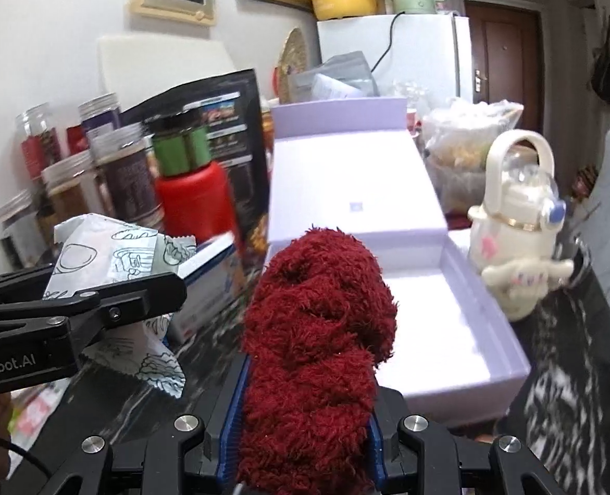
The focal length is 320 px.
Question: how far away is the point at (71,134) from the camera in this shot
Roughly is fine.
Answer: It's roughly 15 inches from the lens.

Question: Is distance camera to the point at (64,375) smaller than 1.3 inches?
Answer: nope

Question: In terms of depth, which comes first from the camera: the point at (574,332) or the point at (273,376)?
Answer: The point at (273,376), I think.

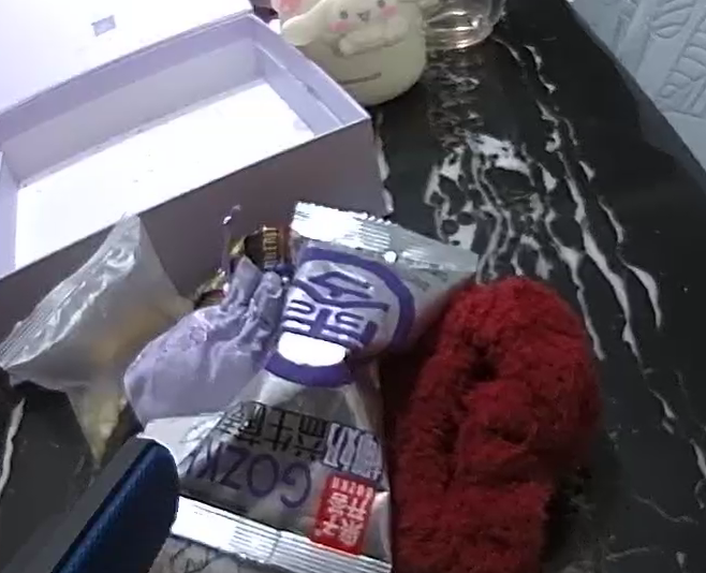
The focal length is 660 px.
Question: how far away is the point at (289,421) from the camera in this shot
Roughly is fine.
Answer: It's roughly 7 inches from the lens.

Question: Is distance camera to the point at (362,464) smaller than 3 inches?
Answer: nope

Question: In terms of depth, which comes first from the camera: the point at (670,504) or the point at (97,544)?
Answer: The point at (97,544), I think.

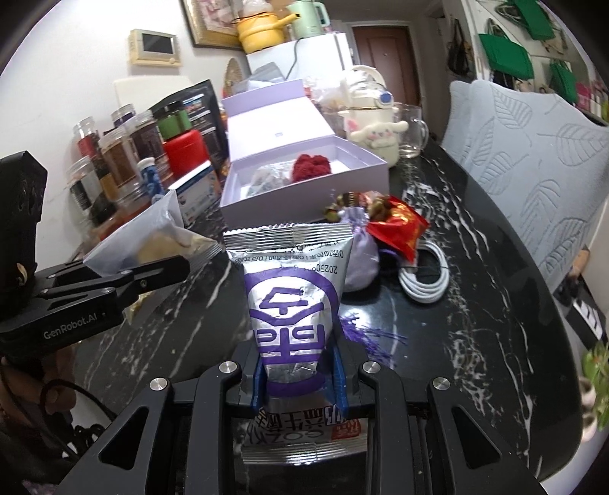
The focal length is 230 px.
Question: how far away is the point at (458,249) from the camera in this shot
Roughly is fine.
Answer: It's roughly 8 inches from the lens.

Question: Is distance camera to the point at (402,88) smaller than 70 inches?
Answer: nope

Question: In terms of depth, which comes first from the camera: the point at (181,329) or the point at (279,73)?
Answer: The point at (181,329), I think.

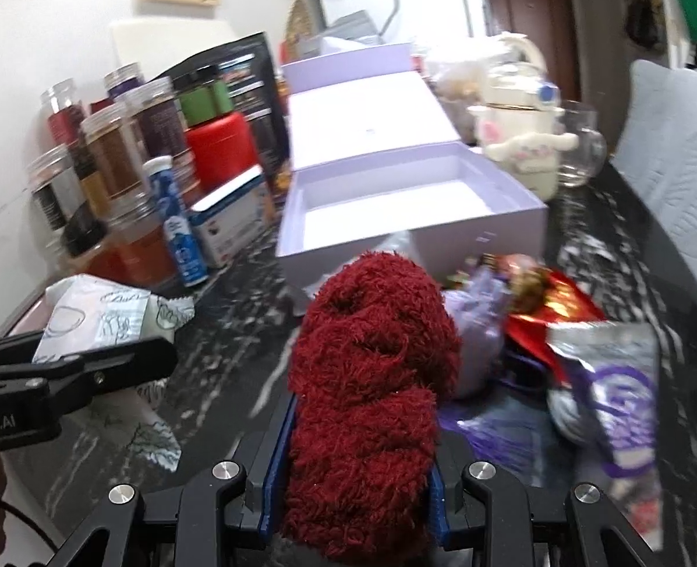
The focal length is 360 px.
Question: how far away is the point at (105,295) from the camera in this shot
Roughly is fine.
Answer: It's roughly 6 inches from the lens.

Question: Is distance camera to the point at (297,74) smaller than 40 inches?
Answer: yep

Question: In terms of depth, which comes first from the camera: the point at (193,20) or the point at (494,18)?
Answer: The point at (193,20), I think.

